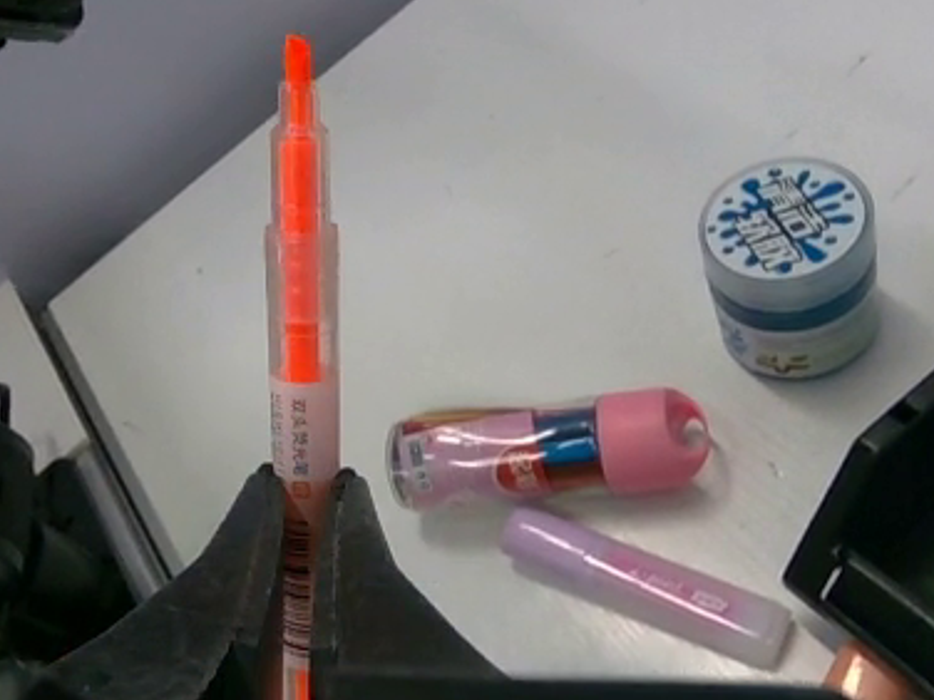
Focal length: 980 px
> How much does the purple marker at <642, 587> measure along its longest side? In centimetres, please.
Around 11.5 cm.
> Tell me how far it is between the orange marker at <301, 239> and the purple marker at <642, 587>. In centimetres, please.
Around 29.9 cm.
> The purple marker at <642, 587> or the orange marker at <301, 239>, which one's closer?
The orange marker.
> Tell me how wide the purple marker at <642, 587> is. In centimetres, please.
Around 2.6 cm.
